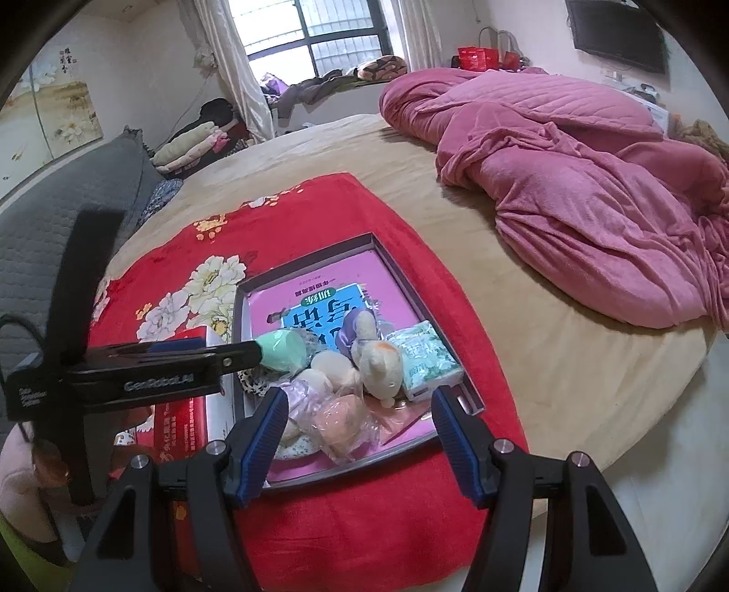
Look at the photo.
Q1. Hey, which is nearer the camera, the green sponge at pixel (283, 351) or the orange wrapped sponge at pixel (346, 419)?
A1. the orange wrapped sponge

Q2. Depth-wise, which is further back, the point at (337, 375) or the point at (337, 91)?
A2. the point at (337, 91)

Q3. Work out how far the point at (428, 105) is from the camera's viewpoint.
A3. 671 mm

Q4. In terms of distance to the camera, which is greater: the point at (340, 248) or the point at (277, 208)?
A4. the point at (277, 208)

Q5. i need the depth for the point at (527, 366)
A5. 259 mm

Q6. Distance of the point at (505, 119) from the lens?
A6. 446 mm

